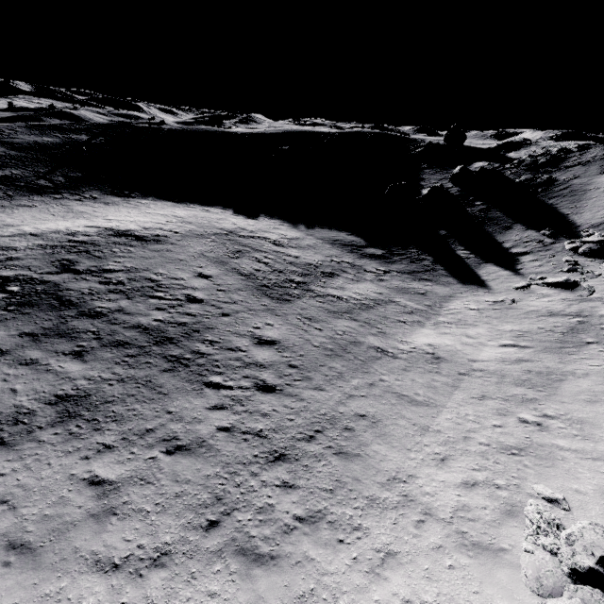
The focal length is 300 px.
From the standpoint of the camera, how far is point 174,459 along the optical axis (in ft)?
32.8

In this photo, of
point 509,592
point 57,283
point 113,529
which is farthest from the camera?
point 57,283

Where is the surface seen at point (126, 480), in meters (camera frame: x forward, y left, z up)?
(9.24, 5.36, -5.47)

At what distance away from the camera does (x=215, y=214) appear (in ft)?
110

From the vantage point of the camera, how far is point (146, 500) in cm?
882

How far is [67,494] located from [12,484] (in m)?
1.67

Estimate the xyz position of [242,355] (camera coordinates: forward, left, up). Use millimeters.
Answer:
(14703, 2918, -2596)

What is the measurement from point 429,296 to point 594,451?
1288 cm

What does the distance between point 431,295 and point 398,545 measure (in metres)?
17.0

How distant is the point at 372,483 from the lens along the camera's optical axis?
32.2 feet

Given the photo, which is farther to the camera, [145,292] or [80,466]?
[145,292]

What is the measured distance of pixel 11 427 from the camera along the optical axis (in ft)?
34.0

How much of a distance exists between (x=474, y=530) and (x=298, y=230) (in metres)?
27.8

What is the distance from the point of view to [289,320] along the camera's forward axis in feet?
57.7

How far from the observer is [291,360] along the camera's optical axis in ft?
48.5

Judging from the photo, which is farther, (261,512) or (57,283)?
(57,283)

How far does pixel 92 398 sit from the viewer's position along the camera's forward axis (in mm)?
11742

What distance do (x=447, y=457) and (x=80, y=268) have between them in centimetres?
2285

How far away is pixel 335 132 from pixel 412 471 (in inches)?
2450

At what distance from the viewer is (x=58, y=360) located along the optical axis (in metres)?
13.2

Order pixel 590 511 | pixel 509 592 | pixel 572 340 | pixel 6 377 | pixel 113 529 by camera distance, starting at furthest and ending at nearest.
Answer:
pixel 572 340 > pixel 6 377 > pixel 590 511 > pixel 113 529 > pixel 509 592

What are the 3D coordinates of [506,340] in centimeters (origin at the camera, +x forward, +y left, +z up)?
(1689, -1143, -214)
